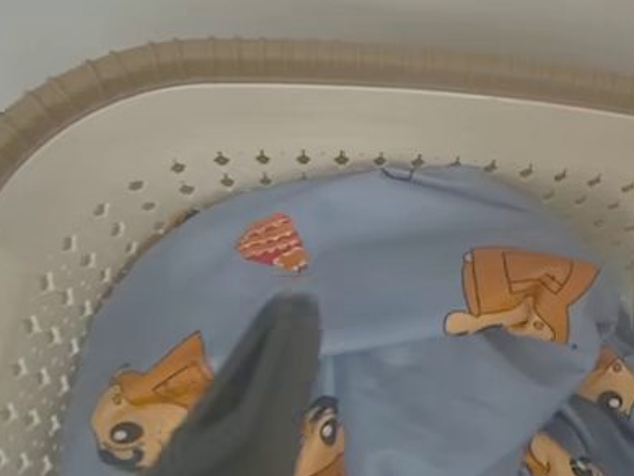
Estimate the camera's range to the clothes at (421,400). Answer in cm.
22.8 cm

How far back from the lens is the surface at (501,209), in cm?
24.7 cm

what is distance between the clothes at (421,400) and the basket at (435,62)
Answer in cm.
9.5 cm

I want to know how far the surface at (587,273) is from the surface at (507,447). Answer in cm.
5.4 cm

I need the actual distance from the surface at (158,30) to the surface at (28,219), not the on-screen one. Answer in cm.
7.7 cm

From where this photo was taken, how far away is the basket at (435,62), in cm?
22.8 cm

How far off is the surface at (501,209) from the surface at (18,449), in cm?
15.0 cm

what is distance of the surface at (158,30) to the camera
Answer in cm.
27.0 cm

